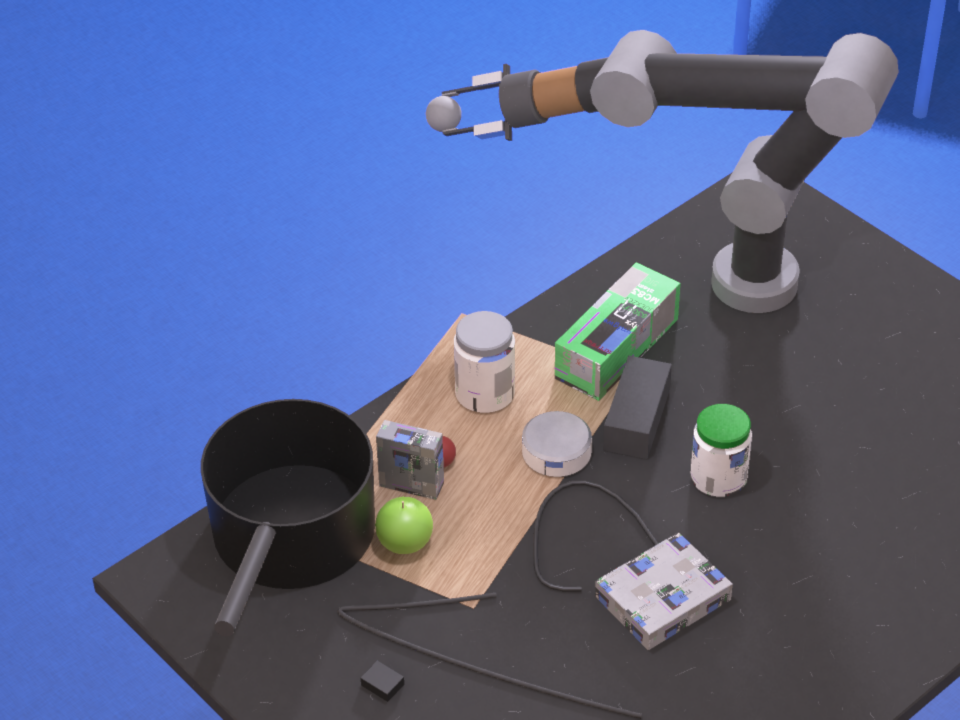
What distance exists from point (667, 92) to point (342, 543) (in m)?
0.710

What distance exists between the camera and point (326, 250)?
407.7cm

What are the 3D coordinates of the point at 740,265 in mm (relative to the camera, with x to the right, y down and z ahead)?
(339, -123, 2827)

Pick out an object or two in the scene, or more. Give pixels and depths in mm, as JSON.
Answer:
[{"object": "jar", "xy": [484, 362], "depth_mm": 2651}]

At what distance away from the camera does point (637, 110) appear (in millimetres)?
2757

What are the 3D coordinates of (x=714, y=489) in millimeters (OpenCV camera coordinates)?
(281, 155, 2603)

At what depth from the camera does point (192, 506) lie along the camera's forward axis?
3627 millimetres

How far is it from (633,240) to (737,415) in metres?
0.448

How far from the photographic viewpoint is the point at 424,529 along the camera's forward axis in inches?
99.48

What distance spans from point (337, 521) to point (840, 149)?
2088 millimetres

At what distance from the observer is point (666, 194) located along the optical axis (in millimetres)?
4180

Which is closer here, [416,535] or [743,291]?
[416,535]

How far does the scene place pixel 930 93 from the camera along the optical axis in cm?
439.2

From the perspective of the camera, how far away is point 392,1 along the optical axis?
464.0 centimetres

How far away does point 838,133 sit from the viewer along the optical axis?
2.596 meters

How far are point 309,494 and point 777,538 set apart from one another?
563 mm

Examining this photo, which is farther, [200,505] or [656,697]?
[200,505]

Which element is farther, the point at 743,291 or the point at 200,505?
the point at 200,505
